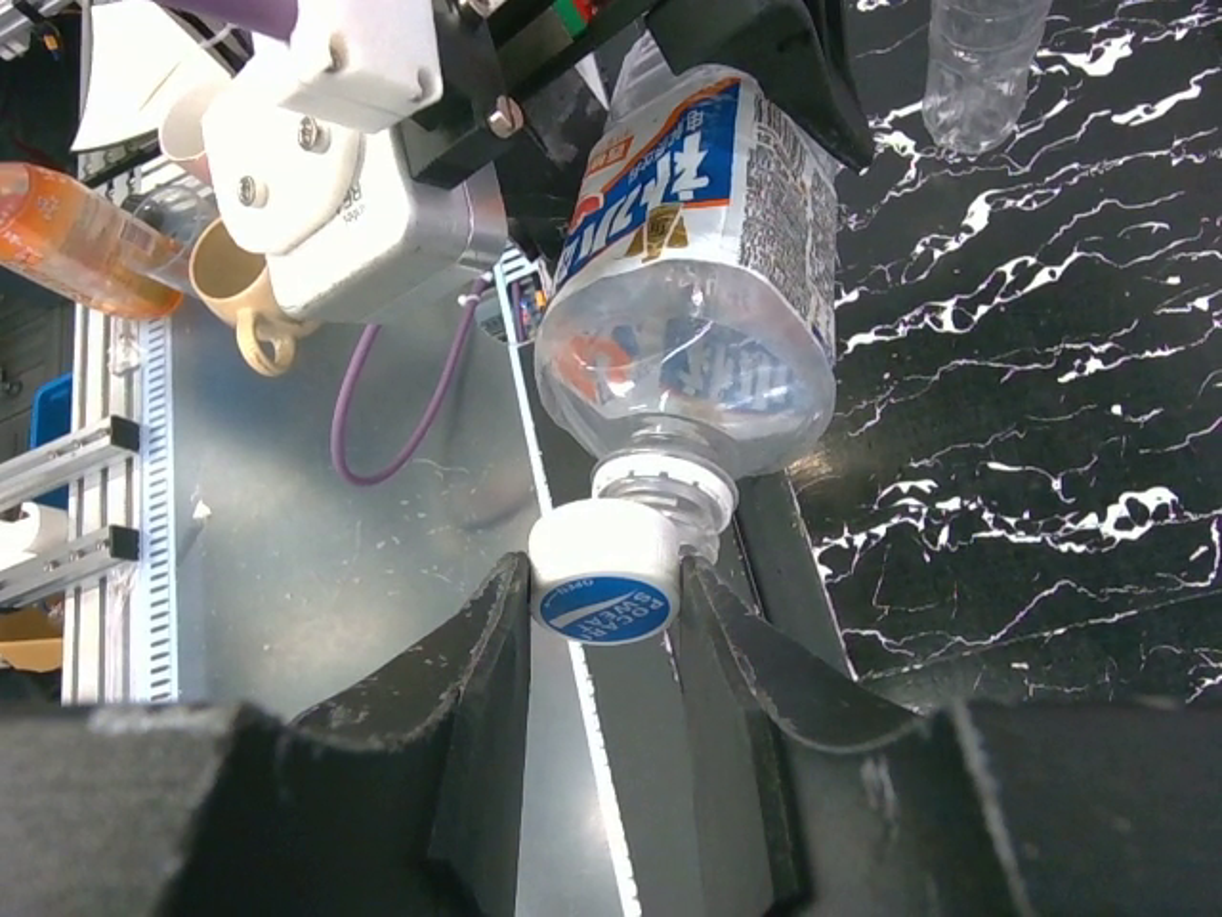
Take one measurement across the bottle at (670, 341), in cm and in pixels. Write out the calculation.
Actual size ≈ 6.9 cm
Edges: (539, 337), (831, 346)
Size in pixels = √((831 − 539)² + (346 − 337)²) = 292 px
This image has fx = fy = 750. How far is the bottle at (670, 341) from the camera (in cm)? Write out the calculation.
Distance = focal length × actual size ÷ size in pixels = 750 × 6.9 ÷ 292 = 17.7 cm
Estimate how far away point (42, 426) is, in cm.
124.3
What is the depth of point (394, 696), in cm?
7.7
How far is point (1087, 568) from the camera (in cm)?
42.5
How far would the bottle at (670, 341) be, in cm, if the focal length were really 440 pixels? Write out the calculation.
Distance = focal length × actual size ÷ size in pixels = 440 × 6.9 ÷ 292 = 10.4 cm
